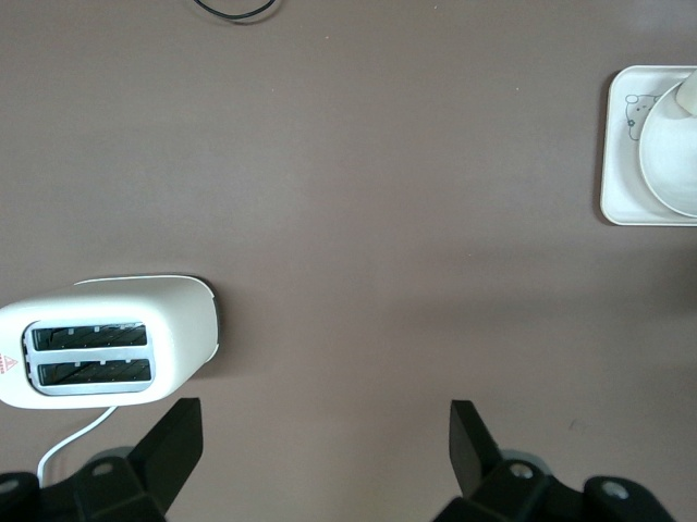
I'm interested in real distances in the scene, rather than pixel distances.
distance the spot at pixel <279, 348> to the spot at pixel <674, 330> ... 60.0 centimeters
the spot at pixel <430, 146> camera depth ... 60.4 centimeters
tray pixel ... <622, 163>
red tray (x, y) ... red tray not found
